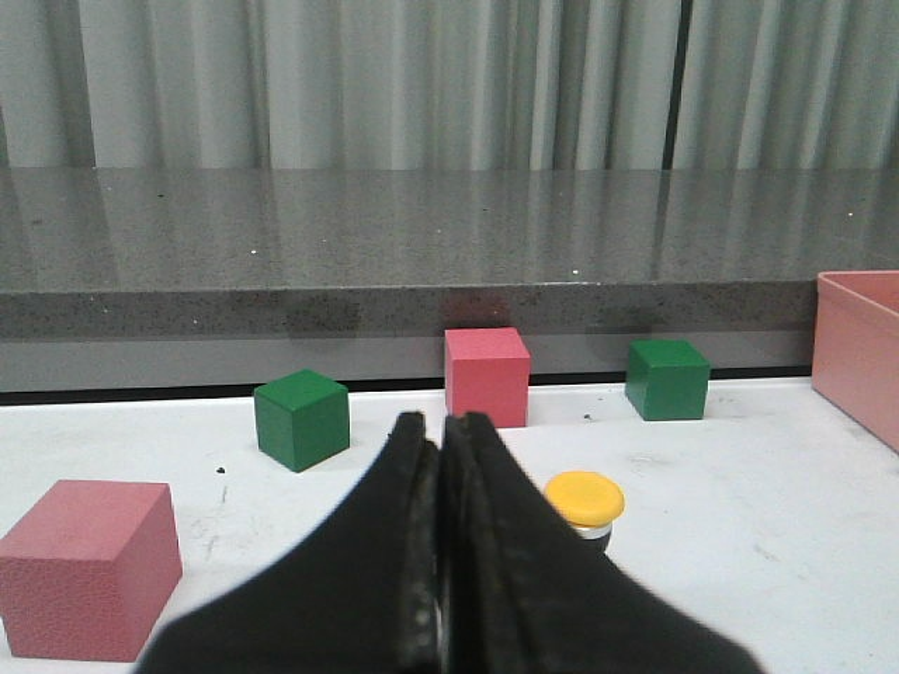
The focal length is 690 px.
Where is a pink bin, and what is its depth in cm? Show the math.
Position in the image: (857, 330)
Opposite edges: (855, 271), (855, 417)
Size in the image = 417 - 271 = 146 px
Real size ≈ 12.4 cm
Distance from the camera = focal length * real size / size in the image = 690 * 12.4 / 146 = 58.6 cm
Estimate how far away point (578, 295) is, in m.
0.578
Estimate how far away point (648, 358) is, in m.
0.545
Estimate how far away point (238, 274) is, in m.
0.585
